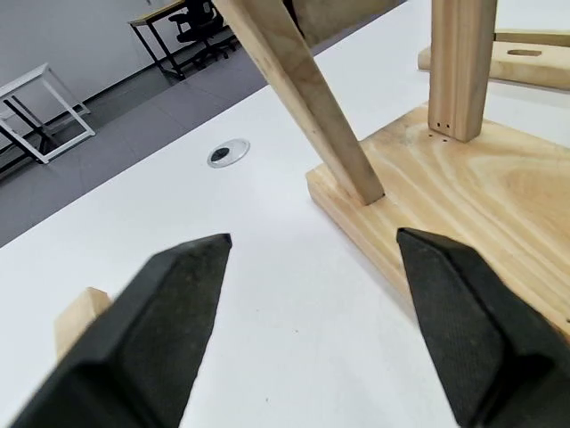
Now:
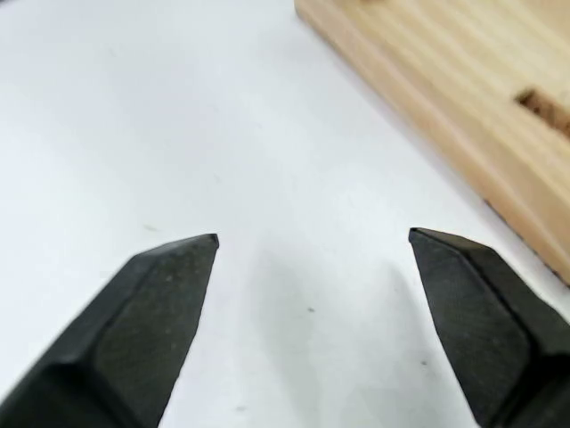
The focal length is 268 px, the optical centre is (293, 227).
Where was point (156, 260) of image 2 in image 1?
on the gripper
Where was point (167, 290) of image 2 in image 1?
on the gripper
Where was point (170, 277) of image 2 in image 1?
on the gripper
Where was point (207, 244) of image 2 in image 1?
on the gripper
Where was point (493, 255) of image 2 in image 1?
on the gripper
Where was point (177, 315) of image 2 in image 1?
on the gripper
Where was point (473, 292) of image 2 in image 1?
on the gripper
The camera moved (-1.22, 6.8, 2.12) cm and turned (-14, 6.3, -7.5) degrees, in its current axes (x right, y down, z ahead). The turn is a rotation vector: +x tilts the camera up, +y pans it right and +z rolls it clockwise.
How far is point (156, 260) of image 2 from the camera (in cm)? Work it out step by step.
In image 1: it moves with the camera, so can't triangulate
Depth by eye: about 6.7 cm
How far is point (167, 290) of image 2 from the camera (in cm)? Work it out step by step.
In image 1: it moves with the camera, so can't triangulate
Depth by eye: about 6.8 cm
